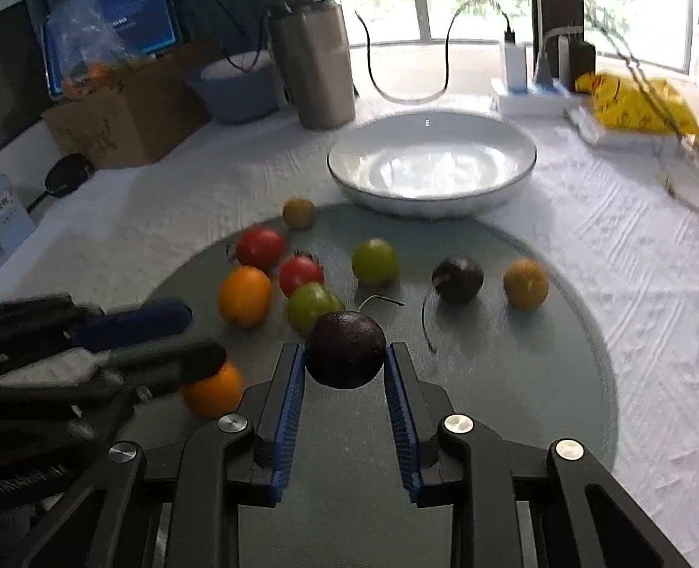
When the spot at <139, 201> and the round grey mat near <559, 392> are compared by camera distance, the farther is the spot at <139, 201>.
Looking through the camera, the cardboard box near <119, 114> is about 38 centimetres away.
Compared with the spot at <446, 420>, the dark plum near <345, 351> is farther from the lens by 3 centimetres.
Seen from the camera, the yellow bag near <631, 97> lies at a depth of 25 centimetres.
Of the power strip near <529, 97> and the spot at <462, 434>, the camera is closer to the spot at <462, 434>.
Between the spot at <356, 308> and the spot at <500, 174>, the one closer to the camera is the spot at <356, 308>.
